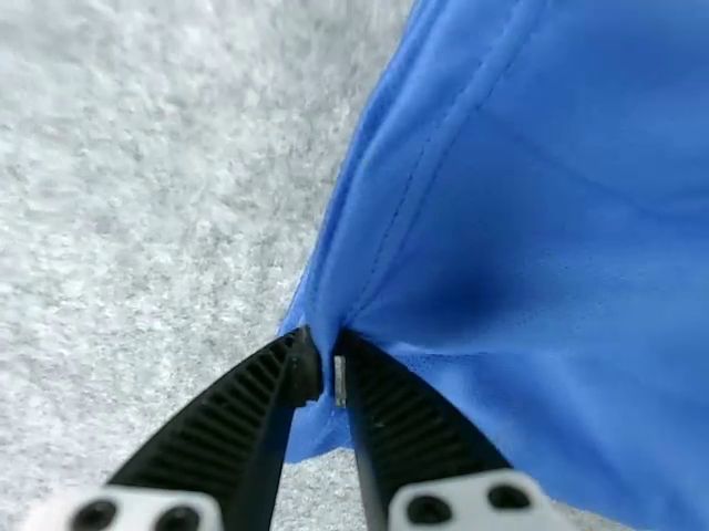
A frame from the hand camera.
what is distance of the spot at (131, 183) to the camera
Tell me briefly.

Somewhere near 4.9 in.

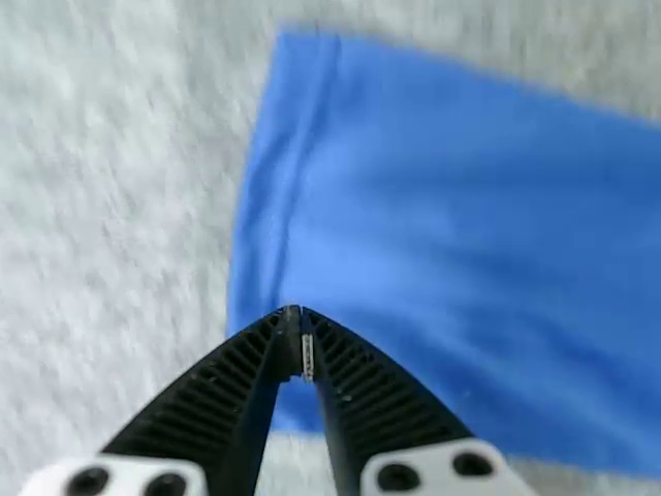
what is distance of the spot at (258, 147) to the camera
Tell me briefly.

Somewhere near 6.3 in.

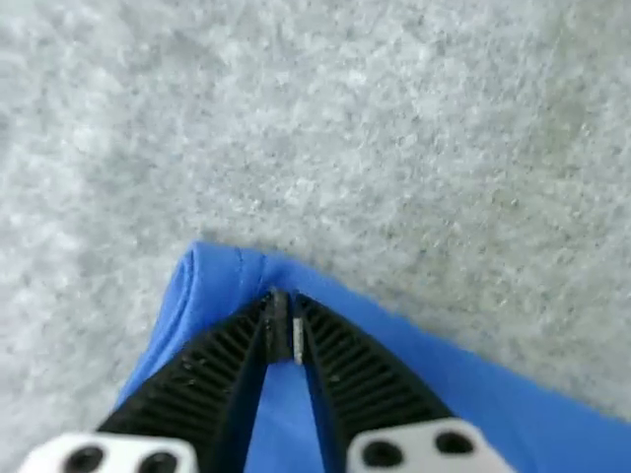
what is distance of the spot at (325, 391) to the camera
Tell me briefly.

Somewhere near 3.5 in.

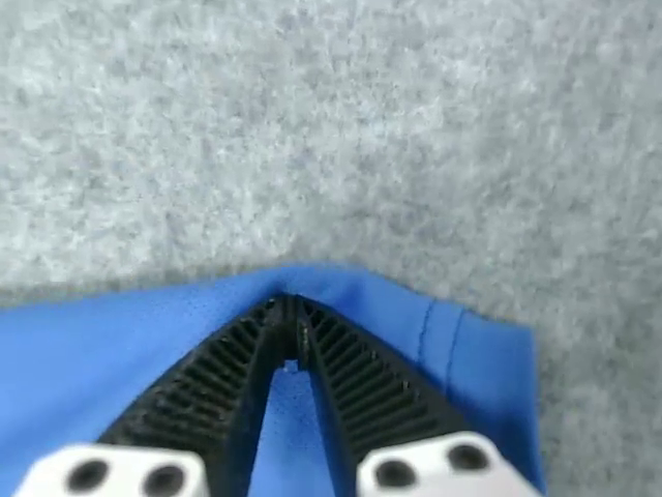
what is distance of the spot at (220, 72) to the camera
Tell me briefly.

Somewhere near 4.2 in.

